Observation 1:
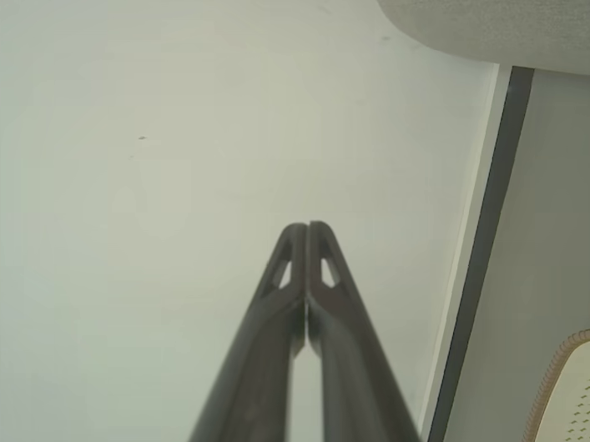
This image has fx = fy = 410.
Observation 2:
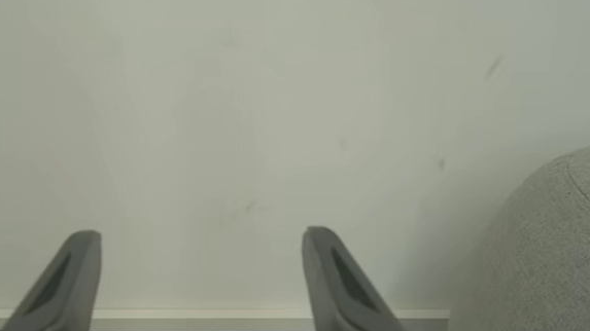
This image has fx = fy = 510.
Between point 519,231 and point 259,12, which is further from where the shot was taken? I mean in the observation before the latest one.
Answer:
Point 519,231
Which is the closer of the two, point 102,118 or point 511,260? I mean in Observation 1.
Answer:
Point 102,118
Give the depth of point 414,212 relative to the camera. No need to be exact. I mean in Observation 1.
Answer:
66 centimetres
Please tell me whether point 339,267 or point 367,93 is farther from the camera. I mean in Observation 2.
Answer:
Point 367,93
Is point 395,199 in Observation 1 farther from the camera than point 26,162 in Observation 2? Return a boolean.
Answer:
True
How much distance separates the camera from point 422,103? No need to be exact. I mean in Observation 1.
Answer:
60 centimetres
